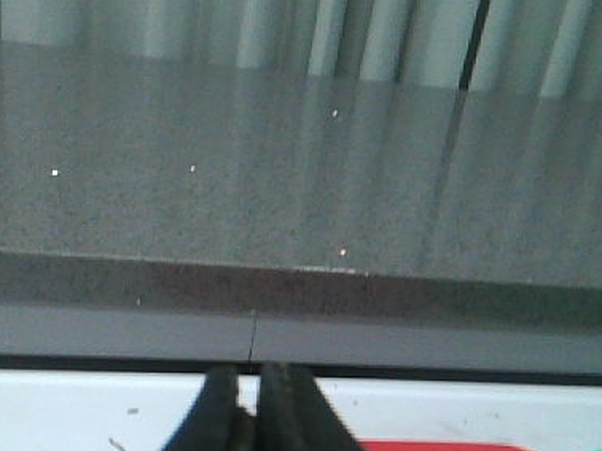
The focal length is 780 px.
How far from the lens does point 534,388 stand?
648mm

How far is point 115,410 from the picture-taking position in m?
0.538

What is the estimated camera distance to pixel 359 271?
57.9cm

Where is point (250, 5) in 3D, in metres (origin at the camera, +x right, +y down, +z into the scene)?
(-0.073, -0.317, 1.136)

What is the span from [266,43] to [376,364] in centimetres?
67.4

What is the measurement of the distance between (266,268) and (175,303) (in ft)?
0.233

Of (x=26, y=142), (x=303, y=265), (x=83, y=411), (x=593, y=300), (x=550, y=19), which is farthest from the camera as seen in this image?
(x=550, y=19)

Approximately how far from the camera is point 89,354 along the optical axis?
576 mm

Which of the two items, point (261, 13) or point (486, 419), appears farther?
point (261, 13)

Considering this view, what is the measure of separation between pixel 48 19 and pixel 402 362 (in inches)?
29.59

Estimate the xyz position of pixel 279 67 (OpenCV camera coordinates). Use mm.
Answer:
(-33, -242, 1207)

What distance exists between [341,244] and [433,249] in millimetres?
77

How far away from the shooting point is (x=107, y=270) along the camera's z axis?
543 mm

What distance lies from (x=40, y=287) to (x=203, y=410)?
46.7 cm

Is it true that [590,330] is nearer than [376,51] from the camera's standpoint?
Yes

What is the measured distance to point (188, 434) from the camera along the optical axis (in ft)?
0.320

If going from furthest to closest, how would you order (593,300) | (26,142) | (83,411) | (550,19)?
(550,19) > (26,142) > (593,300) > (83,411)

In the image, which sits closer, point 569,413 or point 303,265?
point 303,265

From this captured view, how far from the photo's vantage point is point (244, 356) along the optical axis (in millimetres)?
599

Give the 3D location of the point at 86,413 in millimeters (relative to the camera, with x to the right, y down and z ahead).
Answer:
(-148, 130, 531)

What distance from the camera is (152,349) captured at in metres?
0.583

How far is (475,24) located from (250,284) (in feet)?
2.695

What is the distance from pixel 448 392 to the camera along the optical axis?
24.49 inches
